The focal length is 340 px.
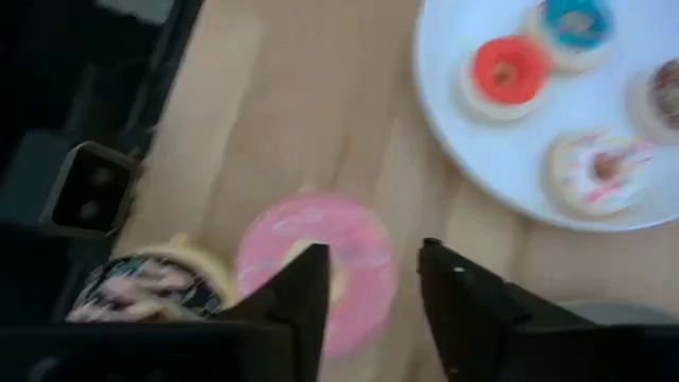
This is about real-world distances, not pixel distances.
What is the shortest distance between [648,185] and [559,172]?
4.9cm

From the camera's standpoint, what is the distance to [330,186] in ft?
0.668

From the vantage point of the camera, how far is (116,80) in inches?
8.49

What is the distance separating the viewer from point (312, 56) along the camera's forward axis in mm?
219

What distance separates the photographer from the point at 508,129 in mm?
201

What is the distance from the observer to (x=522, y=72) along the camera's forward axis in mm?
189

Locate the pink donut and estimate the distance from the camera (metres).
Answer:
(366,257), 0.168 metres

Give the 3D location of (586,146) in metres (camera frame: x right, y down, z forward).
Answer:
(0.134, -0.025, 0.186)

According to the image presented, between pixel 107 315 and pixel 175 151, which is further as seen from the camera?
pixel 175 151

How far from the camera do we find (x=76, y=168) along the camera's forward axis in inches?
6.19

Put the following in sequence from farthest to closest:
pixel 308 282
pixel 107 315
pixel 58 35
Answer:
pixel 58 35
pixel 107 315
pixel 308 282

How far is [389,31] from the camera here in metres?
0.222

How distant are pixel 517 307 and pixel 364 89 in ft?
0.578

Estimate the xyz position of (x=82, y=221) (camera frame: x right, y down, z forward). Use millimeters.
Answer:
(-126, 14, 166)

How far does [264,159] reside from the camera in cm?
20.7

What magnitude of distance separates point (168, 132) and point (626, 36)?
28.3 cm

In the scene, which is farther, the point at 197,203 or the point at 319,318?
the point at 197,203
